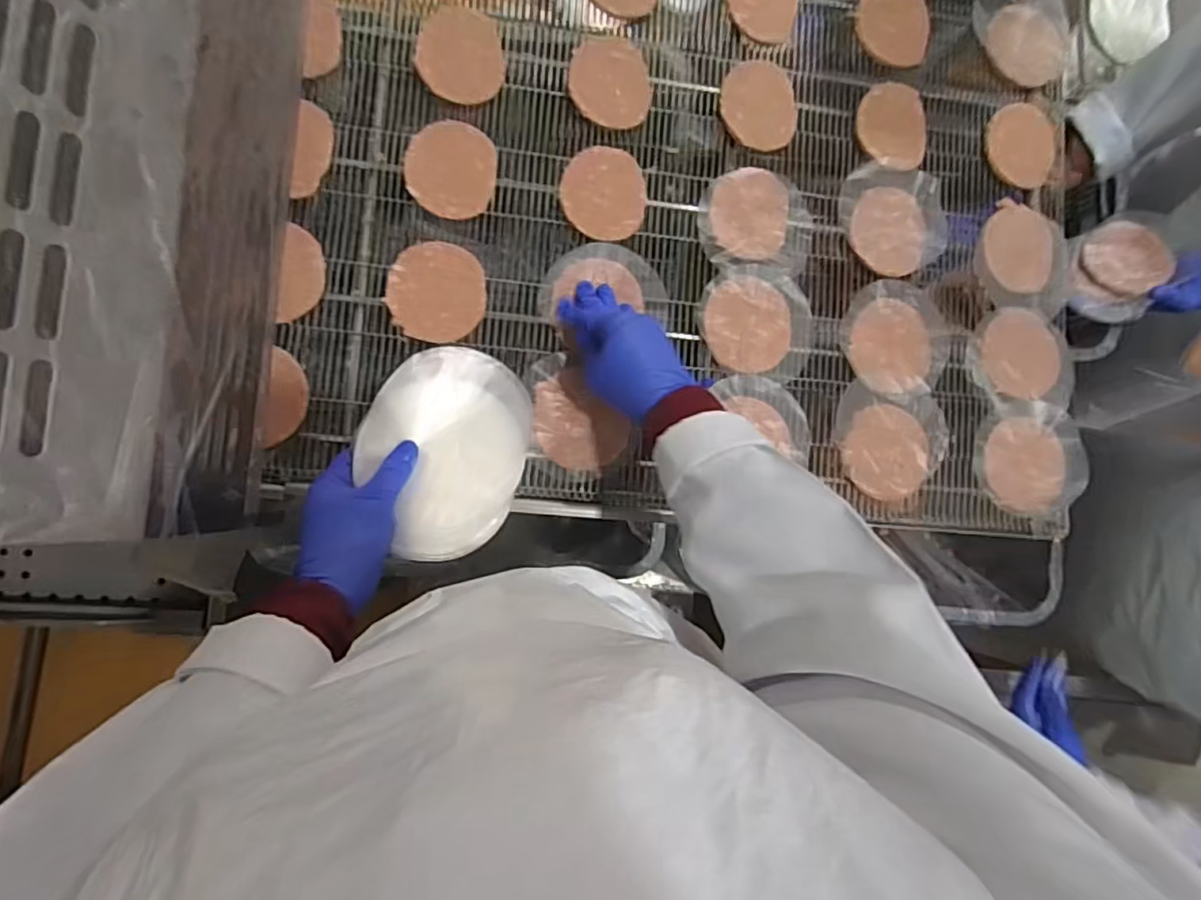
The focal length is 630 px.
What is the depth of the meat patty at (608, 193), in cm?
61.1
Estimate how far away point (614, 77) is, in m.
0.616
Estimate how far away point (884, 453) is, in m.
0.618
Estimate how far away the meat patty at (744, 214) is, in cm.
63.1
